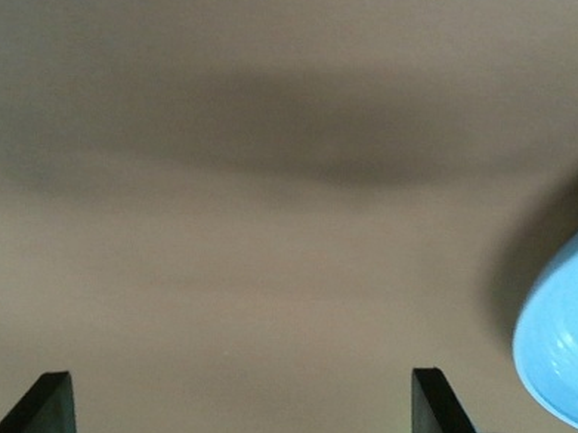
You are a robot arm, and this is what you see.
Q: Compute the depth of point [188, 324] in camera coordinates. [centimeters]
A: 30.7 centimeters
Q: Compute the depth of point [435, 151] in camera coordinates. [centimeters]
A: 20.0 centimeters
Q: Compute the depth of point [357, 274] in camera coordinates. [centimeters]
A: 25.6 centimeters
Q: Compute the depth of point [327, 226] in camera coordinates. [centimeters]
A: 23.6 centimeters
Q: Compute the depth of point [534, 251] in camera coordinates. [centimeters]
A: 22.9 centimeters
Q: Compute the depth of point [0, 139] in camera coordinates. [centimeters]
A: 22.6 centimeters
